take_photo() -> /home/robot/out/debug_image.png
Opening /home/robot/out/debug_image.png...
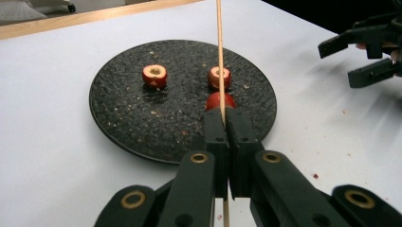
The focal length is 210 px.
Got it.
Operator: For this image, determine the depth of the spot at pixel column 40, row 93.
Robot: ~23.6cm
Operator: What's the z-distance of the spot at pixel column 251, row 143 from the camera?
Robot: ~7.6cm
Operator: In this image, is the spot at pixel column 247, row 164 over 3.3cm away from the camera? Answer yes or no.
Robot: Yes
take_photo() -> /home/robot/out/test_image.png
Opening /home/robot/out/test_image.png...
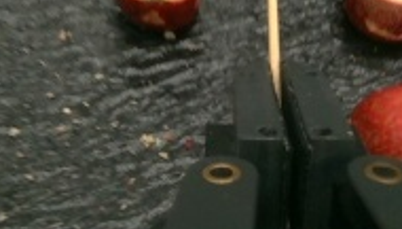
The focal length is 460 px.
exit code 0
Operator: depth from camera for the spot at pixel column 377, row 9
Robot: ~14.4cm
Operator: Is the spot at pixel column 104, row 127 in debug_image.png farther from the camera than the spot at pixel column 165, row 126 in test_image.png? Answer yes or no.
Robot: Yes
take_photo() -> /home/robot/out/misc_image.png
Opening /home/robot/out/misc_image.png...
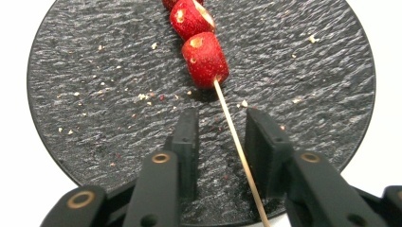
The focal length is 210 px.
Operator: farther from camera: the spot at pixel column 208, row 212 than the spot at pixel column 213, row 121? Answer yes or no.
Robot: No
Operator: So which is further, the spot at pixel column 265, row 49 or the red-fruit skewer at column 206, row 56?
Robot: The spot at pixel column 265, row 49
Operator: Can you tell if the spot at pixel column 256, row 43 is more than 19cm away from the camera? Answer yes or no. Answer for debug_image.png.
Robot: Yes
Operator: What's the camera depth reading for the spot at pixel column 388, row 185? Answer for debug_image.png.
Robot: ~20.4cm
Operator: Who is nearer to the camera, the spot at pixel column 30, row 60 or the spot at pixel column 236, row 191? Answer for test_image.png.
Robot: The spot at pixel column 236, row 191
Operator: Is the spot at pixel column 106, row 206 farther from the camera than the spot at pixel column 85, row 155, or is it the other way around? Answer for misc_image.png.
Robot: The spot at pixel column 85, row 155
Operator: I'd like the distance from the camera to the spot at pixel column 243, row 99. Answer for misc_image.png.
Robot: ~12.9cm
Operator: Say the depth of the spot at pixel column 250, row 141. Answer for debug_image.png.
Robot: ~7.7cm
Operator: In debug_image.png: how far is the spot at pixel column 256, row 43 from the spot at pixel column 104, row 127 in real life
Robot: ~30.9cm
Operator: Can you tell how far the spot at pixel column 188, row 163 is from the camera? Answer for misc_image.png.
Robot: ~7.4cm
